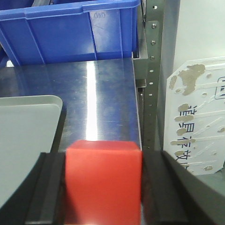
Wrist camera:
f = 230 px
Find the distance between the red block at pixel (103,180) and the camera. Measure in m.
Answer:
0.098
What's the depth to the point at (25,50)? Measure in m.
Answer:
0.562
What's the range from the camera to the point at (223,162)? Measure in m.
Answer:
1.193
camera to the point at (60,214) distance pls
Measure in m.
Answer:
0.084
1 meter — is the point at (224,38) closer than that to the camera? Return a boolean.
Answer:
true
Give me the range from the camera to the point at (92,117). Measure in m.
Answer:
0.428
